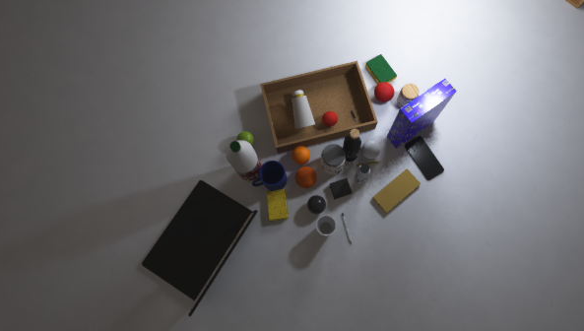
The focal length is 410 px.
Calculate the distance from the laptop near [198, 241] to pixel [145, 259]. Answer: 0.19 m
How far away from the viewer does the cup near [326, 225] sit? Answer: 1.43 m
Tell me the distance between the camera and the box near [340, 188]. Answer: 1.44 m
